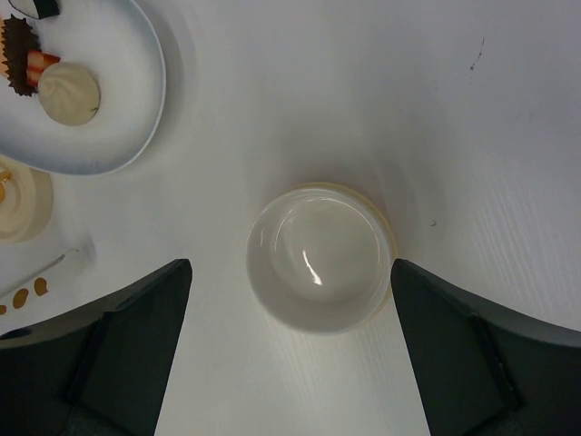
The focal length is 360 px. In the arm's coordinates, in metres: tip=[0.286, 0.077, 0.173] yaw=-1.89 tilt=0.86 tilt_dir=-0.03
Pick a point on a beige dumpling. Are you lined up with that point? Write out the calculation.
Beige dumpling: at (69, 95)
Spot straight below the gripper: (349, 234)
Gap right in the picture ≈ -0.258 m
Gap up in the picture ≈ 0.128 m
Picture right, in the arm's axes = (cos(yaw), sin(yaw)) = (cos(-1.89), sin(-1.89)) = (-0.314, -0.949)
Picture up, in the arm's axes = (-sin(yaw), cos(yaw)) = (0.949, -0.314)
Move = gap right × picture right + gap up × picture up = -0.258 × (-0.314, -0.949) + 0.128 × (0.949, -0.314) = (0.202, 0.205) m
New position = tip + move = (0.286, 0.077) + (0.202, 0.205) = (0.488, 0.282) m
Length of the move = √(0.202² + 0.205²) = 0.288 m
Lined up (within 0.02 m)? 0.288 ≥ 0.02, so no
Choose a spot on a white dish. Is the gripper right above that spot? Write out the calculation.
White dish: at (321, 253)
Spot straight below the gripper: (349, 234)
Gap right in the picture ≈ -0.025 m
Gap up in the picture ≈ -0.018 m
Picture right, in the arm's axes = (cos(yaw), sin(yaw)) = (cos(-1.89), sin(-1.89)) = (-0.314, -0.949)
Picture up, in the arm's axes = (-sin(yaw), cos(yaw)) = (0.949, -0.314)
Move = gap right × picture right + gap up × picture up = -0.025 × (-0.314, -0.949) + (-0.018) × (0.949, -0.314) = (-0.009, 0.029) m
New position = tip + move = (0.286, 0.077) + (-0.009, 0.029) = (0.277, 0.106) m
Length of the move = √((-0.009)² + 0.029²) = 0.030 m
Lined up (within 0.02 m)? 0.030 ≥ 0.02, so no
